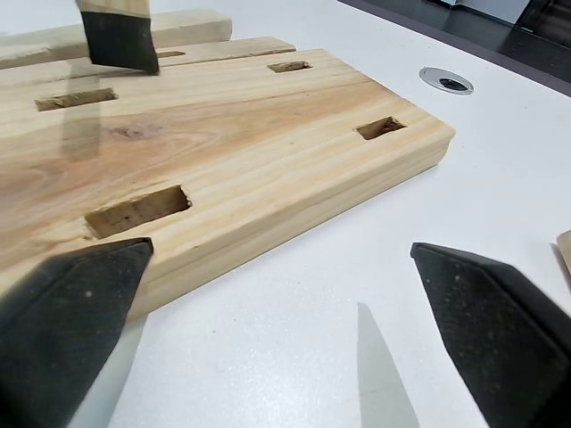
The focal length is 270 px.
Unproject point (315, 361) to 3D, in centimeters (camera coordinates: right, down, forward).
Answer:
(1.2, 5.1, 10.5)

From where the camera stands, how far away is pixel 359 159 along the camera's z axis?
0.471 feet

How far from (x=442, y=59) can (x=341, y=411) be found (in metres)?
0.399

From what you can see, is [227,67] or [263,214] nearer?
[263,214]

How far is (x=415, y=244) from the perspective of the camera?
0.093 m

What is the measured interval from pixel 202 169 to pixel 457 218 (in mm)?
145

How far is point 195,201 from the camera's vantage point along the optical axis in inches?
4.47

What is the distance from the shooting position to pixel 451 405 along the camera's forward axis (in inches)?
3.95

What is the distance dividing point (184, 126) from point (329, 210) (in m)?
0.089

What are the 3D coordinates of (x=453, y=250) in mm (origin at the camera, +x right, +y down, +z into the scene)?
(52, 6, 83)

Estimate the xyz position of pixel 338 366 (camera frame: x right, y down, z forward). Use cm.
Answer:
(2.1, 5.3, 10.5)

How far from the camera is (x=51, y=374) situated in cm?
5.4

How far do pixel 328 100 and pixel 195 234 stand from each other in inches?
5.16

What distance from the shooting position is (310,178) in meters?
0.130

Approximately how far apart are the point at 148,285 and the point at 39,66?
0.173 m

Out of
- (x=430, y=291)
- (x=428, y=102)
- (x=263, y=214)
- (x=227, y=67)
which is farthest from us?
(x=428, y=102)

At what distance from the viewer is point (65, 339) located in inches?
2.31

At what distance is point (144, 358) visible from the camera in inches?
3.71

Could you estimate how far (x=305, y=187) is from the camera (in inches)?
4.96

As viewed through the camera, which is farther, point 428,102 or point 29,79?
point 428,102

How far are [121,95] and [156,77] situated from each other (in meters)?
0.030

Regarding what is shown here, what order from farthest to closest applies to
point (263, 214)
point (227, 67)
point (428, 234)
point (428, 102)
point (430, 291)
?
1. point (428, 102)
2. point (227, 67)
3. point (428, 234)
4. point (263, 214)
5. point (430, 291)

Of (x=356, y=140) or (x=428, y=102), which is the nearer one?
(x=356, y=140)
